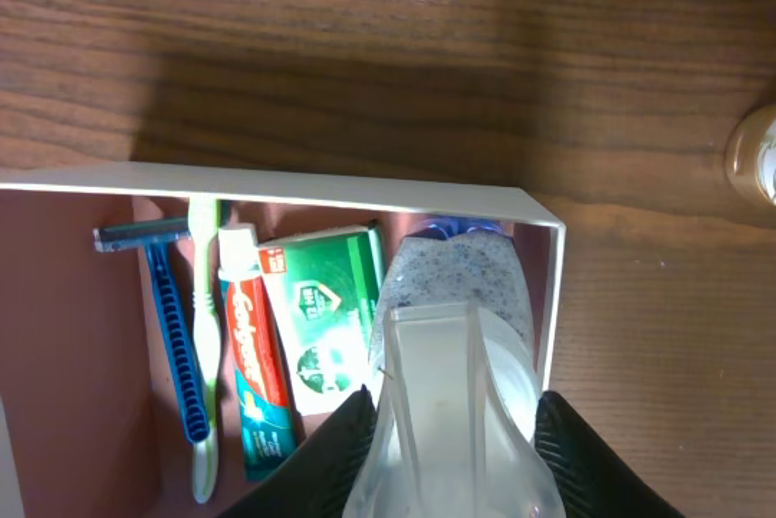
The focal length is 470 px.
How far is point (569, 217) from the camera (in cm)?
23.2
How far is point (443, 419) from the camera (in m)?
0.089
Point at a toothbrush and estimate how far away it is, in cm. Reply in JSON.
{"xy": [206, 344], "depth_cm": 23.1}
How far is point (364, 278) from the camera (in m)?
0.207
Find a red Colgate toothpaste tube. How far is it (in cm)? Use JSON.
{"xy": [269, 438], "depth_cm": 24.7}
